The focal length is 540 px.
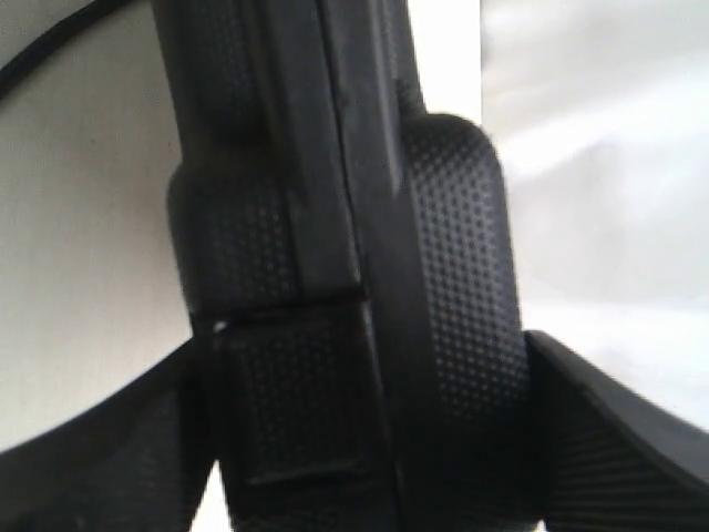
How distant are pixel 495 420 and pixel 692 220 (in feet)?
1.236

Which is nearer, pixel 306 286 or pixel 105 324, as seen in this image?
pixel 306 286

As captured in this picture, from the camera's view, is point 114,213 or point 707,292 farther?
point 707,292

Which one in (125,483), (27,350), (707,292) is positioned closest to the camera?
(125,483)

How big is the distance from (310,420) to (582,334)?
15.92 inches

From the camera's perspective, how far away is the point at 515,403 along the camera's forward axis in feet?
0.320

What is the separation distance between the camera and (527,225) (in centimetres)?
48.3

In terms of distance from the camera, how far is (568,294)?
1.494 ft

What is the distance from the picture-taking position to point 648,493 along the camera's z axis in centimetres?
6.8

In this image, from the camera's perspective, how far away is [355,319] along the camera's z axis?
93 millimetres

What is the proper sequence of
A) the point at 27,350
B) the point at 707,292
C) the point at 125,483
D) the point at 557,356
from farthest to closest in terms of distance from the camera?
the point at 707,292
the point at 27,350
the point at 557,356
the point at 125,483

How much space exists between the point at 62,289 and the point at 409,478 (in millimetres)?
194

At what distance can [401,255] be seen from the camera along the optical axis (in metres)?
0.093

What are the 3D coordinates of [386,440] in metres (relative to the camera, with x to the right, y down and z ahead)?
(0.006, 0.034, 0.095)

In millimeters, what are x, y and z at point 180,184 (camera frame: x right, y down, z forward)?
(-29, -10, 92)

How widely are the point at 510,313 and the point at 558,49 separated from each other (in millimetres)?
443

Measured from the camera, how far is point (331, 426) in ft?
0.309

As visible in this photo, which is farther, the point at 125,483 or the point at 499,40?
the point at 499,40

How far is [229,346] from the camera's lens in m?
0.091

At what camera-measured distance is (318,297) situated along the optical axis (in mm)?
92

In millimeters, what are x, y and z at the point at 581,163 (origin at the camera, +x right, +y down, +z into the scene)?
(189, -65, 455)

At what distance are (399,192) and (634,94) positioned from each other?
41.4cm

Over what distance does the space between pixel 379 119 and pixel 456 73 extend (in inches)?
18.64
